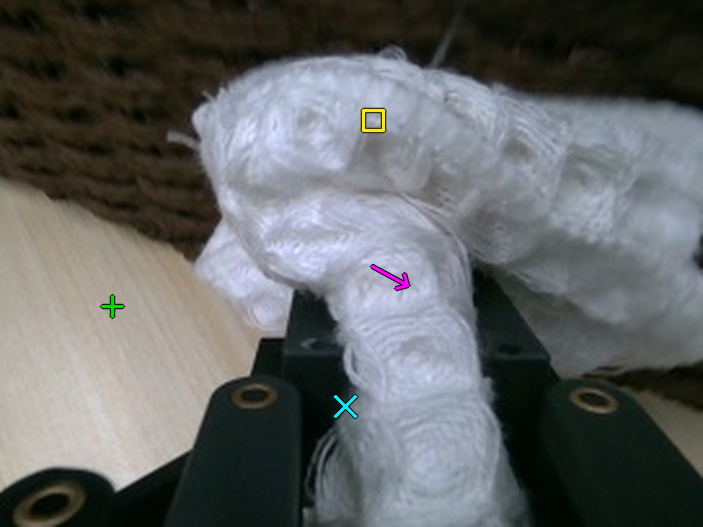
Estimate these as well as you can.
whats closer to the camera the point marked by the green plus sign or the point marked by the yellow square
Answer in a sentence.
The point marked by the yellow square is the nearer one.
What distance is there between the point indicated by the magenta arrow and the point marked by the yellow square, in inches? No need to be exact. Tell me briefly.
Straight line: 1 inch.
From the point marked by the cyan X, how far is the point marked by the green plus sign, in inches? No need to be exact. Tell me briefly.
Just about 4 inches.
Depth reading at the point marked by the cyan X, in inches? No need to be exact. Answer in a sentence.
I'd say 3 inches.
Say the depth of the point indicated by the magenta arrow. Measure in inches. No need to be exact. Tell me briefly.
3 inches from the camera.
